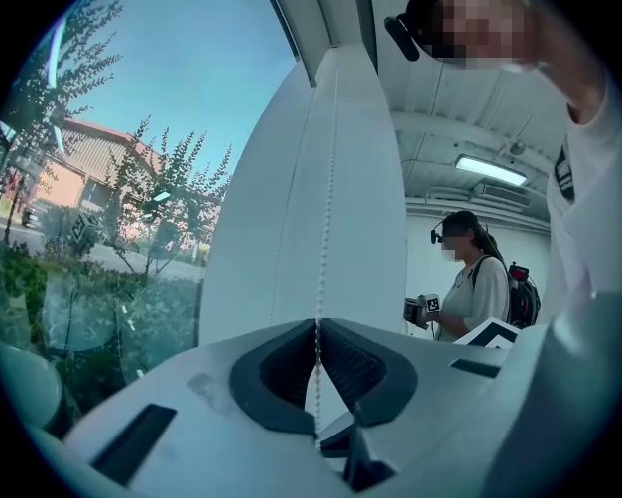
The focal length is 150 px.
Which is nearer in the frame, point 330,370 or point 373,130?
point 330,370

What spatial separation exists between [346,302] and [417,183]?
2.735 metres

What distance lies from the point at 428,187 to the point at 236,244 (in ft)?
9.620

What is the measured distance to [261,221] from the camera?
266 millimetres

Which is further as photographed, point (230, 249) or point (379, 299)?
point (230, 249)

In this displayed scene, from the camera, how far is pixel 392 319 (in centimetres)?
17.6

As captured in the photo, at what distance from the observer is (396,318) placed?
0.175 m

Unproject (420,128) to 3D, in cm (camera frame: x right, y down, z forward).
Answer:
(108.8, -120.7, 104.4)

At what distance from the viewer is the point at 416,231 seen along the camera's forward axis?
2.265 m

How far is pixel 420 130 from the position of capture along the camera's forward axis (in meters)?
1.055

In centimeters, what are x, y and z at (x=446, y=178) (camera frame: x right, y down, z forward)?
(207.1, -108.1, 167.6)

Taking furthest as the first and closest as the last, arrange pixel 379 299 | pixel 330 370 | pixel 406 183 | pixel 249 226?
pixel 406 183 > pixel 249 226 > pixel 379 299 > pixel 330 370

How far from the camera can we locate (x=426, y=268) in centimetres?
208.1

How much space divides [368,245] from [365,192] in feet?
0.277

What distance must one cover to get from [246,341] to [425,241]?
2894 mm

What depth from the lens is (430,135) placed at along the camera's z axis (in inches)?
46.33

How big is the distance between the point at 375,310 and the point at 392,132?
0.324 m

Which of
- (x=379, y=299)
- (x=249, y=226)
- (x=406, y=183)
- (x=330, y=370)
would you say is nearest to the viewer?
(x=330, y=370)

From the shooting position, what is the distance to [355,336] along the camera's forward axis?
0.073 meters

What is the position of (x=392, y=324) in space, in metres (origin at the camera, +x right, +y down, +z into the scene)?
(0.109, 0.103, 0.175)

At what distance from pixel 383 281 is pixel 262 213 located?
23.2 cm

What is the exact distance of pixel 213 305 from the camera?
26.0cm
